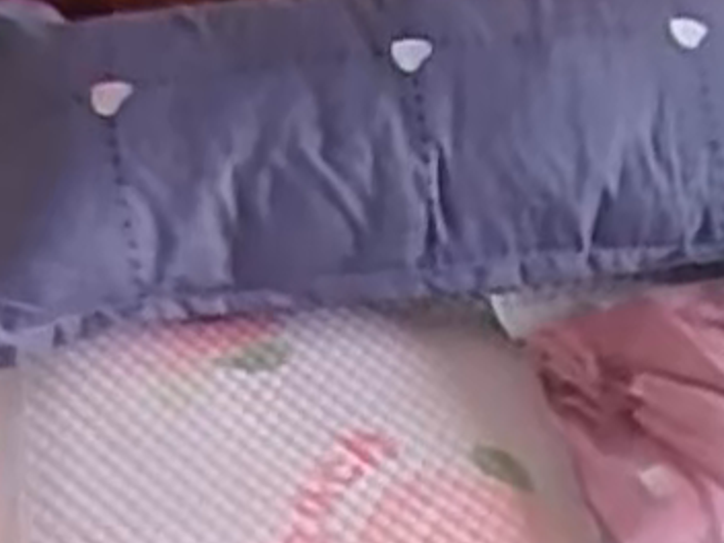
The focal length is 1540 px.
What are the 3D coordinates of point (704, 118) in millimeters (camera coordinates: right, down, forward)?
(243, -108, 1104)

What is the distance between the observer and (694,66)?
1.106 metres

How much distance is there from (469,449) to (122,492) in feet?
0.767

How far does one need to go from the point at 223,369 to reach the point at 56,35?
0.997ft

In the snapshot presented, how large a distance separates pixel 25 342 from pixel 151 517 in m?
0.162

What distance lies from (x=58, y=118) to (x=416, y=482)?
359mm

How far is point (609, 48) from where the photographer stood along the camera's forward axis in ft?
3.531

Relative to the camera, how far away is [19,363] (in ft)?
3.453

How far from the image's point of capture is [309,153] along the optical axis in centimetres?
102.3

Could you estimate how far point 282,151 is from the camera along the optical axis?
1.026 m

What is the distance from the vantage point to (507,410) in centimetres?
106.2

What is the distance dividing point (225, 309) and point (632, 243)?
0.293m

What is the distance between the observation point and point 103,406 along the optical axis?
1052 mm

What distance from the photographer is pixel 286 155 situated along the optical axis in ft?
3.369

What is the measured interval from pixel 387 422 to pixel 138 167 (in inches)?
9.47

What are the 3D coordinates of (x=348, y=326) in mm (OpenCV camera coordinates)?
(-10, 39, 1100)

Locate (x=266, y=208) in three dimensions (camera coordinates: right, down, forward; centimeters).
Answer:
(-6.5, -4.2, 104.2)

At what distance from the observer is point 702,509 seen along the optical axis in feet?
3.191
